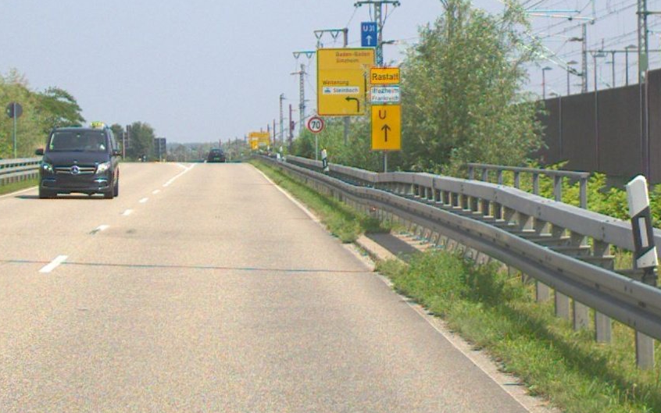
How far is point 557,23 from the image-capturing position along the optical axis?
66230 millimetres

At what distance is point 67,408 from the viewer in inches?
608

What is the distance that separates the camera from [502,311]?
2237 cm

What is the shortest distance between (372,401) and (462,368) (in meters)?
2.52

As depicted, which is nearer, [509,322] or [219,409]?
[219,409]

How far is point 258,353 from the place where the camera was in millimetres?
19538

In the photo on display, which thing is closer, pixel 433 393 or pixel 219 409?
pixel 219 409

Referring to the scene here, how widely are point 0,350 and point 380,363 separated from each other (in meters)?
2.89

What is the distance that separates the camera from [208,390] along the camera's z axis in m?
16.6

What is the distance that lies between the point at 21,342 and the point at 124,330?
158cm

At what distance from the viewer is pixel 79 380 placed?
679 inches

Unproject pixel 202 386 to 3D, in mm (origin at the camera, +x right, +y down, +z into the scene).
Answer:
(-808, 1130, 16897)

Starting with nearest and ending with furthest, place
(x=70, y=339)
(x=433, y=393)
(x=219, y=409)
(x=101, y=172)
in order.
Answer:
(x=219, y=409) → (x=433, y=393) → (x=70, y=339) → (x=101, y=172)

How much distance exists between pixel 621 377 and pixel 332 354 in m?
3.44

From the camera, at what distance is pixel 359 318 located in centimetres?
2365

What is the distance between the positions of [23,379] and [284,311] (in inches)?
286

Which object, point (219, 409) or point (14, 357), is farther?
point (14, 357)

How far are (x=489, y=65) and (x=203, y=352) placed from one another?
155 ft

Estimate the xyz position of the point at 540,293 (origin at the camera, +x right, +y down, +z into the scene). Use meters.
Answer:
(1.93, 0.79, 24.73)

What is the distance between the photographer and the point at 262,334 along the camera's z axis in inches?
846

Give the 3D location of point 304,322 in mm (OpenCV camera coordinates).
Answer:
(-228, 988, 23100)

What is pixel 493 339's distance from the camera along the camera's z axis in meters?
20.2

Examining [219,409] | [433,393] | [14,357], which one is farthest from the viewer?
[14,357]
